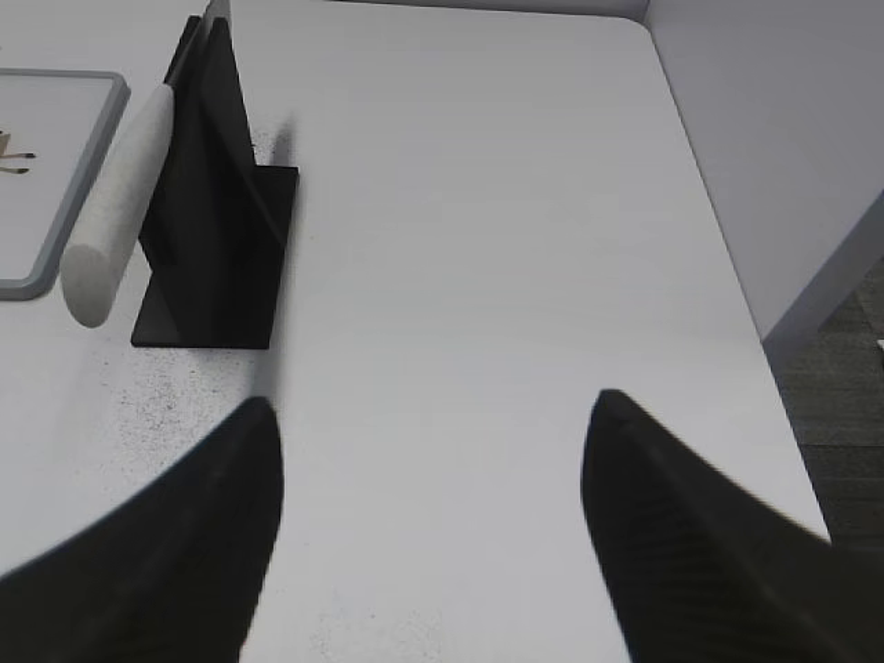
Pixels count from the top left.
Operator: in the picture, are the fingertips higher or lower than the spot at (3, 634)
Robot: higher
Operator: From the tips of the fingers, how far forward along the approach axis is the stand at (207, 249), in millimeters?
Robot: 258 mm
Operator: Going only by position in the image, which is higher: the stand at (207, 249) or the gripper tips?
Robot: the stand at (207, 249)
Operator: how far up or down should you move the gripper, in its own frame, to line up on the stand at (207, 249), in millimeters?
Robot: down by 53 mm
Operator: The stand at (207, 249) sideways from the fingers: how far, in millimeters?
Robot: left by 122 mm
